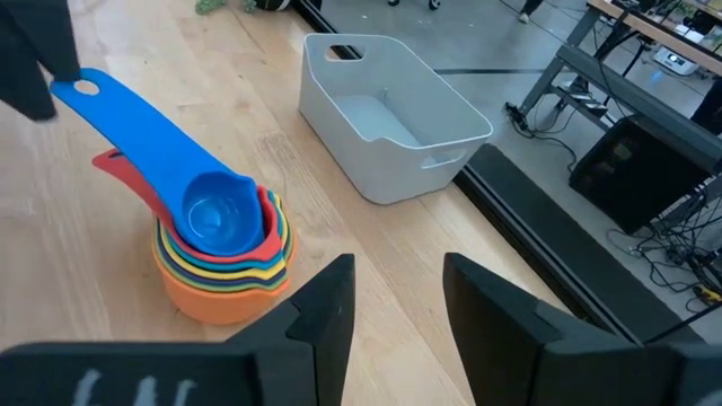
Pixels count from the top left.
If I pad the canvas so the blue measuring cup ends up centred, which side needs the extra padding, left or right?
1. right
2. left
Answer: 2
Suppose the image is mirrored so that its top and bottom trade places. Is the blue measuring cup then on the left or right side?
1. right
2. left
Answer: 2
